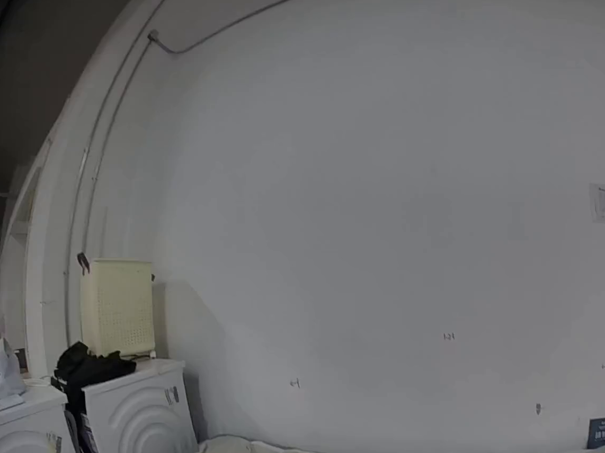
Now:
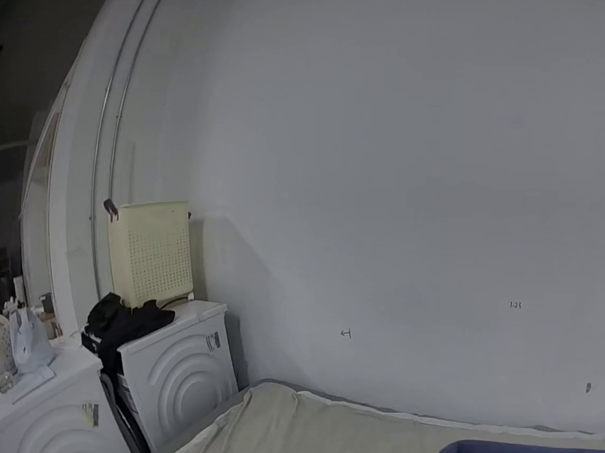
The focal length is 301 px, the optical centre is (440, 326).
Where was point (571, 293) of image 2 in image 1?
[501, 317]
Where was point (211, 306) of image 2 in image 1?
[171, 362]
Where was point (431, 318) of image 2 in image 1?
[371, 359]
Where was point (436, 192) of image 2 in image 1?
[365, 241]
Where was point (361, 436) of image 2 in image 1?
out of view
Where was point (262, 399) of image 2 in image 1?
[217, 449]
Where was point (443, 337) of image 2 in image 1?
[385, 377]
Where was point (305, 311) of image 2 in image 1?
[256, 365]
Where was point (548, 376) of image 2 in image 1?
[493, 403]
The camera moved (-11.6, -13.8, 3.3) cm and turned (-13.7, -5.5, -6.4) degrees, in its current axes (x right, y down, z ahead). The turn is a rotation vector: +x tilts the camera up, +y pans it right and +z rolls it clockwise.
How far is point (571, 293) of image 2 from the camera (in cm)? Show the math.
In image 1: (501, 317)
Lens distortion: too large to triangulate
Estimated depth: about 97.0 cm
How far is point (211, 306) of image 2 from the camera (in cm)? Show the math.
In image 1: (171, 362)
Lens distortion: too large to triangulate
Estimated depth: about 109.7 cm
